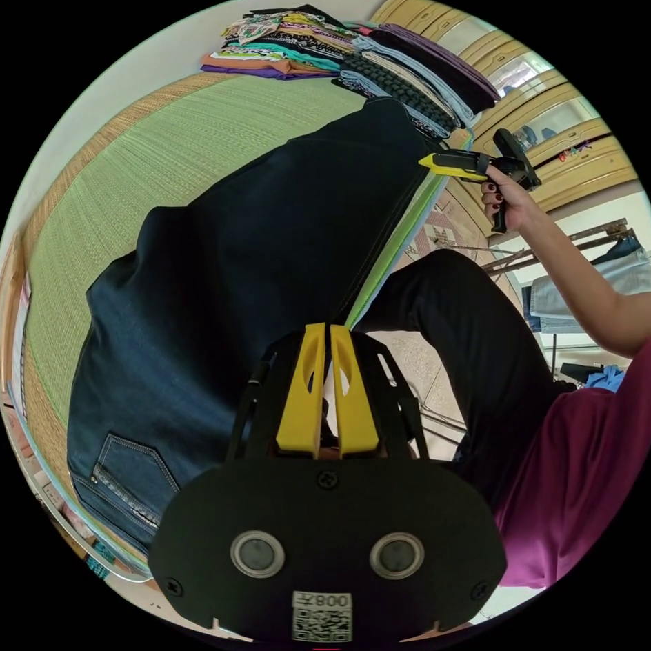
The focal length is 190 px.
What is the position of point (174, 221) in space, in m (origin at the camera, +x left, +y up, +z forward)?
(0.201, 0.139, 0.191)

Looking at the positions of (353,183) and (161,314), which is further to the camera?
(353,183)

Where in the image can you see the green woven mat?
(166, 176)

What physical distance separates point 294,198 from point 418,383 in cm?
124.4

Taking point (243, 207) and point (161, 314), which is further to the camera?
point (243, 207)

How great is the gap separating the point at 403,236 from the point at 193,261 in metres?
0.338

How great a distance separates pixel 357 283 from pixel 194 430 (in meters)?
0.283

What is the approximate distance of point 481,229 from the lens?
1605 millimetres

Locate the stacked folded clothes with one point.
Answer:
[348,48]

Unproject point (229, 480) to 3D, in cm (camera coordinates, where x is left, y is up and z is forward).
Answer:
(3.0, -4.7, 4.3)

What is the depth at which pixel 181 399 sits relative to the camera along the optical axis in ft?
0.577

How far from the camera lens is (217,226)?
0.227 metres

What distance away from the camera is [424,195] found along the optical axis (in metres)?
0.357

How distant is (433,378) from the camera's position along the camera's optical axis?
1.183 meters

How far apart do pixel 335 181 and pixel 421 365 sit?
46.25 inches

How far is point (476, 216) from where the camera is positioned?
62.39 inches

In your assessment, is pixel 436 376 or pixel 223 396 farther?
pixel 436 376

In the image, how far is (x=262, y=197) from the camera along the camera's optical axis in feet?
0.807

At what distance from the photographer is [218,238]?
0.739 feet
